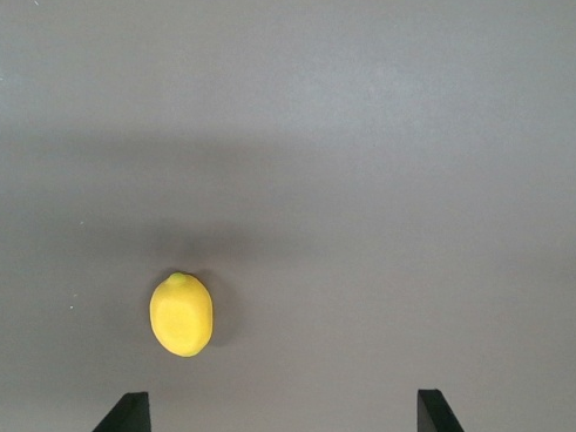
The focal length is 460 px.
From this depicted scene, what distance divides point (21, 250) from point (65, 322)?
0.295 ft

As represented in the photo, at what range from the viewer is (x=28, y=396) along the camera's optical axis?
53.0 centimetres

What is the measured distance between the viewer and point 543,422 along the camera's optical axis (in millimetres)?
533

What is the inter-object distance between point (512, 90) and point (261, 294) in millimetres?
337

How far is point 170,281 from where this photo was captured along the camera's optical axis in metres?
0.464

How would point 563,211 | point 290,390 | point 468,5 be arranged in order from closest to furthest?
point 468,5
point 563,211
point 290,390

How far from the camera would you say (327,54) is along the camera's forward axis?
44.6 cm

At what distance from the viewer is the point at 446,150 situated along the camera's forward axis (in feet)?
1.524

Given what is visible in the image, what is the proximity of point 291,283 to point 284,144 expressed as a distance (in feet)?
0.492

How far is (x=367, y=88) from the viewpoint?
0.452 meters

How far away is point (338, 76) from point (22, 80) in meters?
0.306

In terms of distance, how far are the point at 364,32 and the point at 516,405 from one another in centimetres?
46.7

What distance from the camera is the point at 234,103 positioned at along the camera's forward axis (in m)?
0.457

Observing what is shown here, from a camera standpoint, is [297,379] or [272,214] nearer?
[272,214]

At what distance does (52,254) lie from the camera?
49.4 centimetres

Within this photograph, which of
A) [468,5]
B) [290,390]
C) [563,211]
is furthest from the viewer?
[290,390]

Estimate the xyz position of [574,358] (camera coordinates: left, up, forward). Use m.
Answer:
(-0.343, -0.170, 0.515)

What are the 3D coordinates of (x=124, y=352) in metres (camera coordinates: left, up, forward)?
(0.184, -0.155, 0.518)

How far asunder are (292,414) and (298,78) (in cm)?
38.2

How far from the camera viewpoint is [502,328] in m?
0.507

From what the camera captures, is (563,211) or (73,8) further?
(563,211)

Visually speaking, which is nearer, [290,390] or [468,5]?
[468,5]

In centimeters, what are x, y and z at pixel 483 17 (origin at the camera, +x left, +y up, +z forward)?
(-19.1, 19.4, 43.6)
